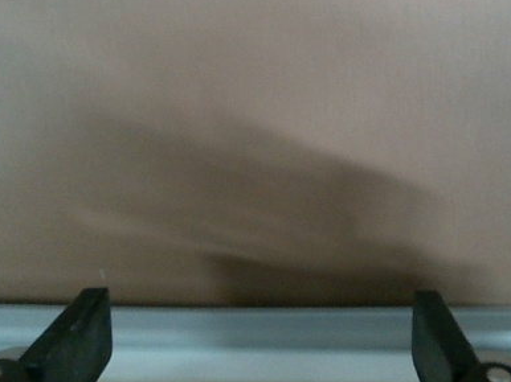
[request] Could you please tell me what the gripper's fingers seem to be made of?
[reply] Probably plastic or rubber
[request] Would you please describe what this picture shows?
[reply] A plain brownish surface with a soft, dark shadow across it sits above a pale, silvery strip, with two black gripper fingers at the bottom corners.
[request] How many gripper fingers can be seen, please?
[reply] Two
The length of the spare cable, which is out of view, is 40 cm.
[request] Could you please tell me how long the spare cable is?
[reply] 40 cm
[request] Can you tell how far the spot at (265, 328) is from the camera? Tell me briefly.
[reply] About 18.3 centimeters.
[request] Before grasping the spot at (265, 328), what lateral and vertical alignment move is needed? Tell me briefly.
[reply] You'd go 0.0 centimeters right and 1.2 centimeters down.
